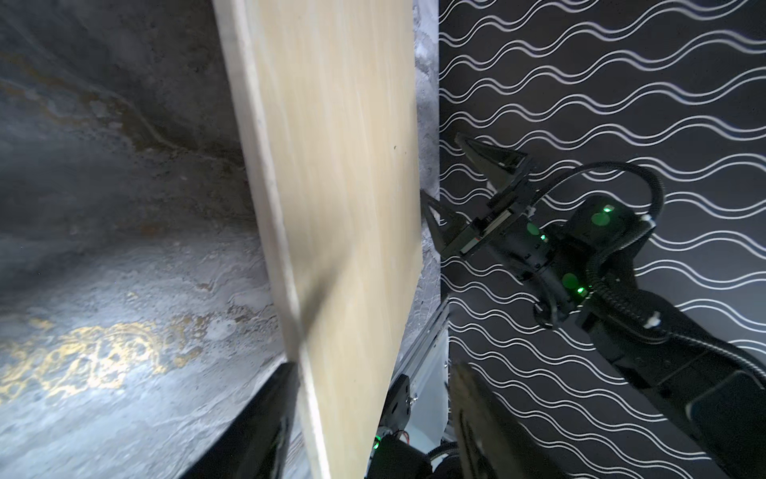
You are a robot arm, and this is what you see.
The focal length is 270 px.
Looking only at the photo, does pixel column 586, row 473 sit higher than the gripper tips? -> no
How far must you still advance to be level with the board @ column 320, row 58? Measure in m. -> 0.068m
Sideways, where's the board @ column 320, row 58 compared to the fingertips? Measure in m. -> left: 0.024m
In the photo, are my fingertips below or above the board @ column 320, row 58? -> below
